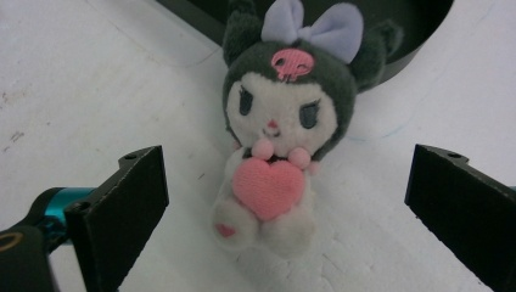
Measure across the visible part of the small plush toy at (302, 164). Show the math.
Real span ≈ 10.4 cm
Opposite edges: (296, 254), (313, 25)
Span in the image = sqrt((313 - 296)^2 + (254 - 25)^2) = 230 px
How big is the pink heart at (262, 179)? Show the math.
Real span ≈ 2.6 cm
Opposite edges: (243, 163), (292, 205)
Span in the image = sqrt((292 - 243)^2 + (205 - 163)^2) = 65 px
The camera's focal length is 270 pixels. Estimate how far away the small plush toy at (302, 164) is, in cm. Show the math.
Depth = focal length * real span / span in the image = 270 * 10.4 / 230 = 12.2 cm
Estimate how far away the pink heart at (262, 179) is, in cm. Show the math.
Depth = focal length * real span / span in the image = 270 * 2.6 / 65 = 10.8 cm
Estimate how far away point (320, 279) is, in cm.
14.4
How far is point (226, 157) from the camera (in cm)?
16.6
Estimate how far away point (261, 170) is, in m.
0.109
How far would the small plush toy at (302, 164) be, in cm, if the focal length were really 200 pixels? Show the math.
Depth = focal length * real span / span in the image = 200 * 10.4 / 230 = 9.0 cm
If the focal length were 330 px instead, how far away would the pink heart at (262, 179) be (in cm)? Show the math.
Depth = focal length * real span / span in the image = 330 * 2.6 / 65 = 13.2 cm
